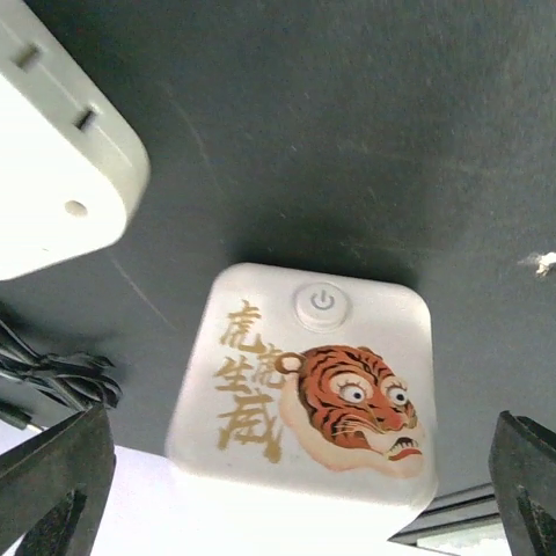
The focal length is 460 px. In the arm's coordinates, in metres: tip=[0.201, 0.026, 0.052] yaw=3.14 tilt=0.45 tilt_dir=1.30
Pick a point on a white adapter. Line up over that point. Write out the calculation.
White adapter: pixel (39, 168)
Where the gripper would land: (302, 438)
Error right in the picture ~ -0.053 m
Error up in the picture ~ 0.045 m
Picture right, in the arm's axes = (cos(yaw), sin(yaw)) = (cos(3.14), sin(3.14)) = (-1.000, 0.002)
Picture up, in the arm's axes = (-sin(yaw), cos(yaw)) = (-0.002, -1.000)
Move = error right * picture right + error up * picture up = -0.053 * (-1.000, 0.002) + 0.045 * (-0.002, -1.000) = (0.053, -0.045) m
Target = tip + move = (0.201, 0.026) + (0.053, -0.045) = (0.254, -0.019) m
Distance to move = sqrt(0.053**2 + (-0.045)**2) = 0.070 m
Lined up already (within 0.02 m)? 0.070 >= 0.02, so no
